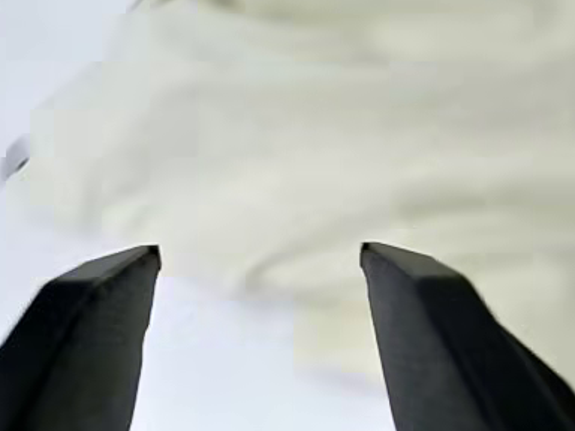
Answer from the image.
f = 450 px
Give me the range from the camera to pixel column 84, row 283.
approx. 7.2cm
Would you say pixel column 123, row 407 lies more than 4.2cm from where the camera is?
yes
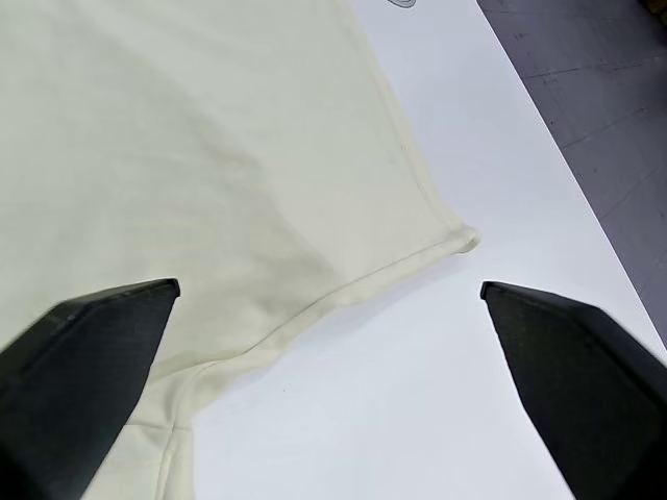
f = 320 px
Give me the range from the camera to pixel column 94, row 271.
approx. 14.9cm
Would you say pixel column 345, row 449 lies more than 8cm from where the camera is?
yes
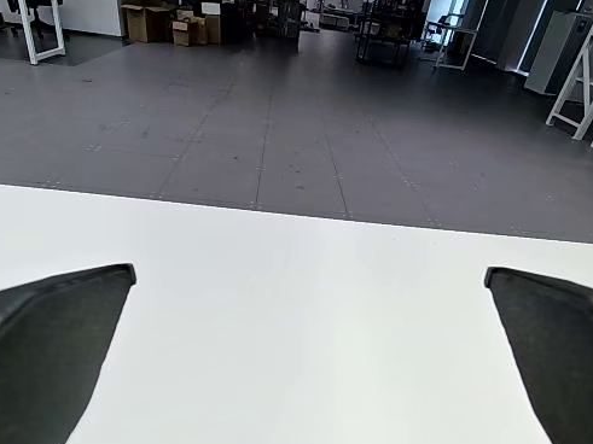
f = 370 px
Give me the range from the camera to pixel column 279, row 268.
approx. 32.8cm
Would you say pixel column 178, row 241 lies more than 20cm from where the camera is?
yes
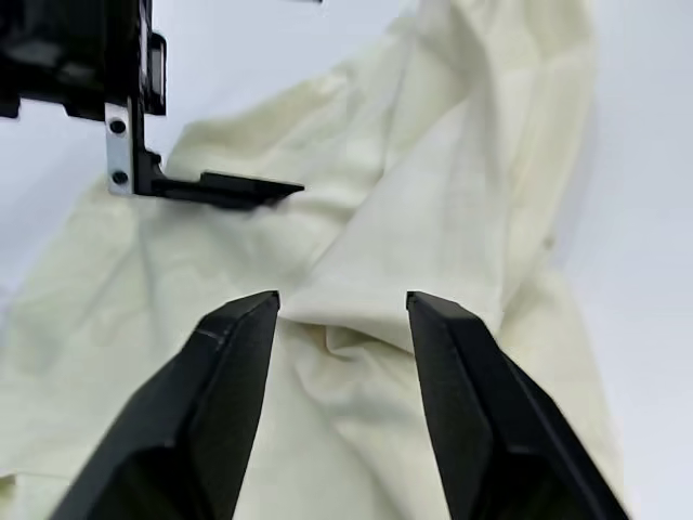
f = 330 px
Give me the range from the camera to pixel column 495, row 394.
approx. 5.7cm
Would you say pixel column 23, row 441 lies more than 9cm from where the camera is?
yes
